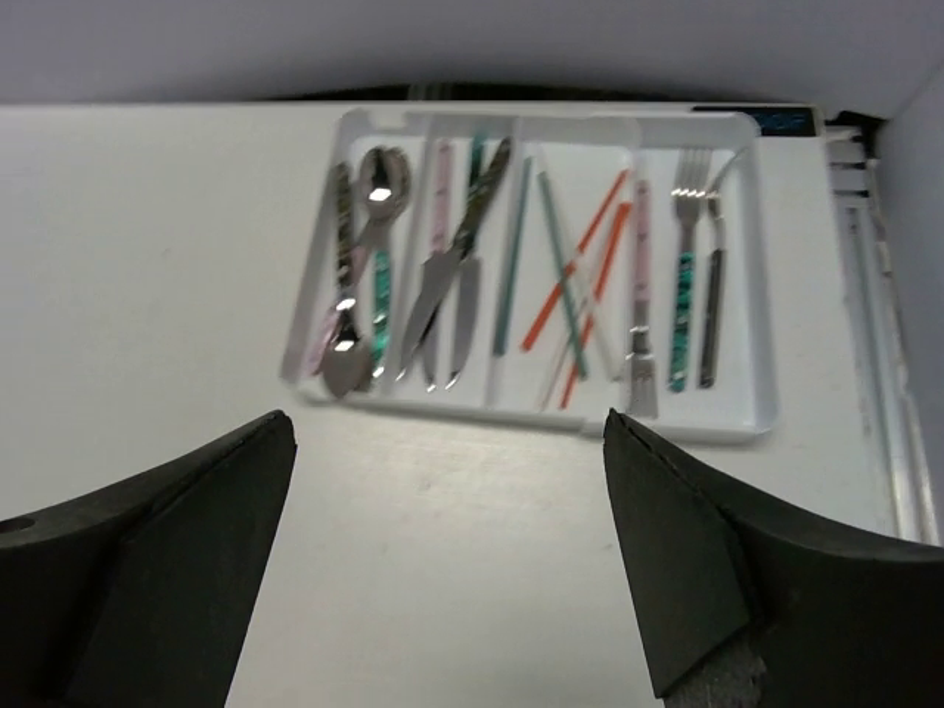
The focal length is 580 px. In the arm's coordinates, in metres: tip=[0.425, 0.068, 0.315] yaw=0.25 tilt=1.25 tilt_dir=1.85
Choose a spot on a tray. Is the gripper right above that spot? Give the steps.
Tray: at (708, 428)
Where the gripper would land: (502, 527)
Error right in the image: about 0.153 m
Error up in the image: about 0.070 m
Image right, in the arm's axes = (cos(yaw), sin(yaw)) = (cos(0.25), sin(0.25)) = (0.969, 0.247)
Image up, in the arm's axes = (-sin(yaw), cos(yaw)) = (-0.247, 0.969)
Move = error right * image right + error up * image up = 0.153 * (0.969, 0.247) + 0.070 * (-0.247, 0.969) = (0.131, 0.106) m
New position = tip + move = (0.425, 0.068) + (0.131, 0.106) = (0.556, 0.174) m
Length of the move = sqrt(0.131^2 + 0.106^2) = 0.169 m
Lined up (within 0.02 m)? 0.169 >= 0.02, so no
